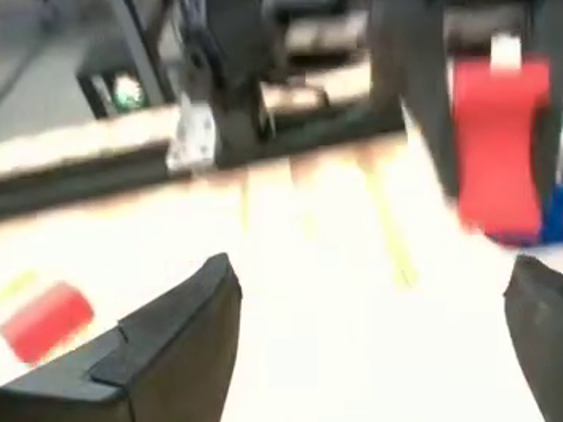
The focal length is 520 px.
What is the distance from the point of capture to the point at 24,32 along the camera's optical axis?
4.00 metres

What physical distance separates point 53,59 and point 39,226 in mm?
3574

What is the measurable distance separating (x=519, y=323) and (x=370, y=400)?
24.0 centimetres

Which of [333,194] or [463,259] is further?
[333,194]

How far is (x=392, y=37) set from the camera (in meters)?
0.21

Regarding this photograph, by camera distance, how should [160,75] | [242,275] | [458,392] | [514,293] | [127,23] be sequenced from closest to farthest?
[514,293] < [458,392] < [242,275] < [127,23] < [160,75]

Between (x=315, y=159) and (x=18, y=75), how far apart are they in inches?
142.76

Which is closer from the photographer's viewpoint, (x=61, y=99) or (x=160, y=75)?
(x=160, y=75)

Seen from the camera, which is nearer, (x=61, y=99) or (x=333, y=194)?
(x=333, y=194)

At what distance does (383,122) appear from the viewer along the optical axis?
1.752ft

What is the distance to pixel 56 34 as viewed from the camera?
4.03m

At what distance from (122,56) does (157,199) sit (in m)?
1.62

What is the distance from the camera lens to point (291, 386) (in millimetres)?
337

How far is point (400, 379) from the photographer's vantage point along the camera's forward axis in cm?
32.2

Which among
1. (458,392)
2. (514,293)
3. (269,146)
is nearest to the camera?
(514,293)

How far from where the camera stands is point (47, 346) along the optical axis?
0.41 m

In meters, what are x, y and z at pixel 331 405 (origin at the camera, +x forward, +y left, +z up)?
(0.320, -0.032, -0.119)

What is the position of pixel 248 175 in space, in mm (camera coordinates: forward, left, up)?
(543, 33, 38)

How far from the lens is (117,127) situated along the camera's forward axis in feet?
2.28

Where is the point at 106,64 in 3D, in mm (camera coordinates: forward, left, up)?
(1986, 655, 552)

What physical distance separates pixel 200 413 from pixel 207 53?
0.43 meters

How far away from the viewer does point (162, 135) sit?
647 mm

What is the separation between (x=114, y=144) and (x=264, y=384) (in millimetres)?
418
